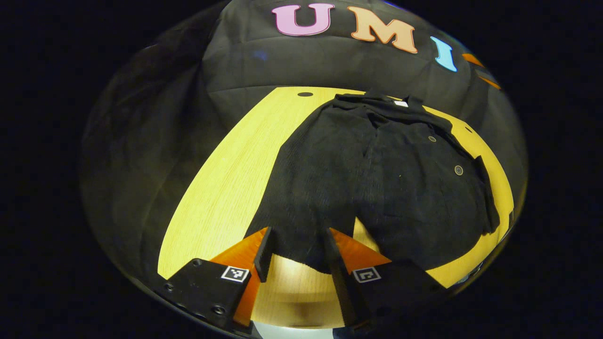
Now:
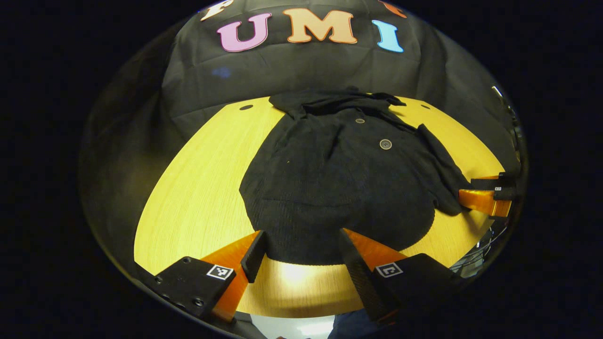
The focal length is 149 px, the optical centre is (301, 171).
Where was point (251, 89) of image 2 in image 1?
[304, 76]
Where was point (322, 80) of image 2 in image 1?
[379, 81]
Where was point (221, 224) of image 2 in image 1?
hidden
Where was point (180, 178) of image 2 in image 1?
[246, 170]
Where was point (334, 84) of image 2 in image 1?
[389, 88]
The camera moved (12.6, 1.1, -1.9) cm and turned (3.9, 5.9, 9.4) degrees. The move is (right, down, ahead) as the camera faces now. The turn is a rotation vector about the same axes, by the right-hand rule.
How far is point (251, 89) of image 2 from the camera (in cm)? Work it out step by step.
Match in image 1: (304, 76)
Lens distortion: too large to triangulate
Depth ≈ 60.9 cm
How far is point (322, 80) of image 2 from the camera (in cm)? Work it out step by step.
Match in image 1: (379, 81)
Lens distortion: too large to triangulate
Depth ≈ 58.4 cm
